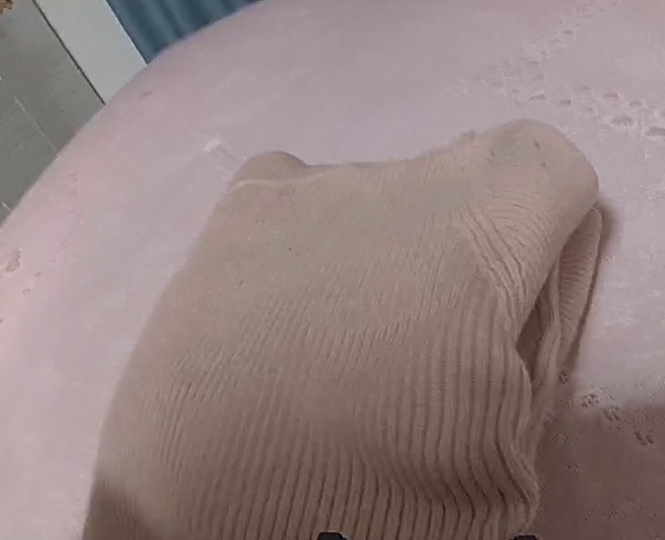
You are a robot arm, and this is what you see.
Estimate, in the real 3D scene, the distance from the spot at pixel (x=17, y=228) to the folded beige ribbed sweater seen at (x=361, y=374). In metres, please. Leave out the unit. If something is missing from the image, reply NOT_FOUND. -> 1.002
The spot at pixel (x=286, y=452) — depth? In metres, please. Leave out the unit. -> 0.145
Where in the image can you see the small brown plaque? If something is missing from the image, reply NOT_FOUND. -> NOT_FOUND
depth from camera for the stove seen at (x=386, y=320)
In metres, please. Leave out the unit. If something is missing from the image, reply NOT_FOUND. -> NOT_FOUND
